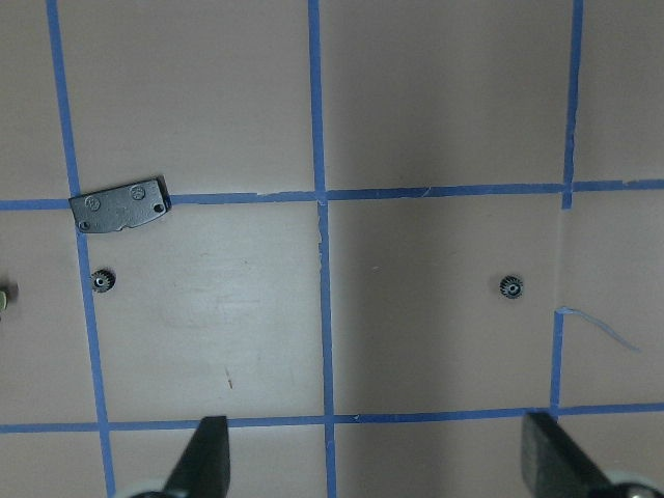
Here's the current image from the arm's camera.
Compute the distance from the fingertips to the small dark toothed bearing gear near x=510, y=284.
1. 36.4 centimetres 2. 384.7 centimetres 3. 79.9 centimetres 4. 175.3 centimetres
-> 1
